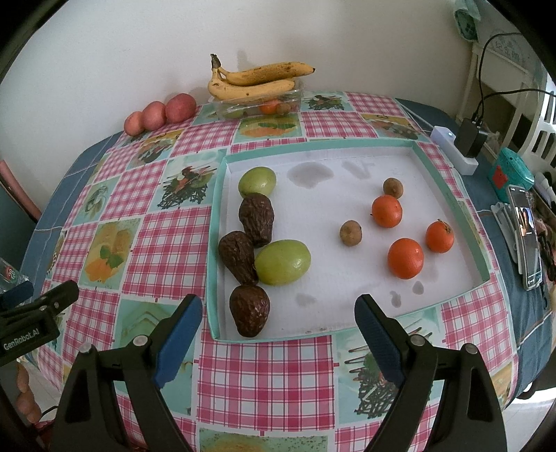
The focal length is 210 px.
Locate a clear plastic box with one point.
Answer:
[257,103]

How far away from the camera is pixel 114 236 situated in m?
0.26

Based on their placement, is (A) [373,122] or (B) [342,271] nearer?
(B) [342,271]

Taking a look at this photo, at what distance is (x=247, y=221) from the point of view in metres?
0.22

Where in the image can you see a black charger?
(469, 139)

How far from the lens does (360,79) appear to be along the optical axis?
401 mm

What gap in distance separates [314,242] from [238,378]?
0.15m

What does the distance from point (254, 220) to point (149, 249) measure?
0.15m

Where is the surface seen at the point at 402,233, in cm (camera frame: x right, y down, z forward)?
(14.3, -0.6, 21.4)

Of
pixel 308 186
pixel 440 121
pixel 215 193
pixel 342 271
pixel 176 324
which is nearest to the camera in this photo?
pixel 176 324

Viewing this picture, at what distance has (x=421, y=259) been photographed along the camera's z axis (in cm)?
16.8

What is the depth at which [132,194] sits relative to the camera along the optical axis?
1.014ft

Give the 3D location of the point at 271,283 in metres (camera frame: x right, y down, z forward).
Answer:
(-0.005, 0.039, 0.182)

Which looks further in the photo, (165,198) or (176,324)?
(165,198)

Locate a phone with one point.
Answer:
(526, 236)

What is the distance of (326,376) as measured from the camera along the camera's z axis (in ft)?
0.51

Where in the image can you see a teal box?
[511,172]

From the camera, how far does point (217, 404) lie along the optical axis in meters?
0.15

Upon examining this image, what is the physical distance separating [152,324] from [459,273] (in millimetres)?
354

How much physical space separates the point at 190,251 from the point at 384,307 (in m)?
0.22

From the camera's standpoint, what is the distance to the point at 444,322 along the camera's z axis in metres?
0.16
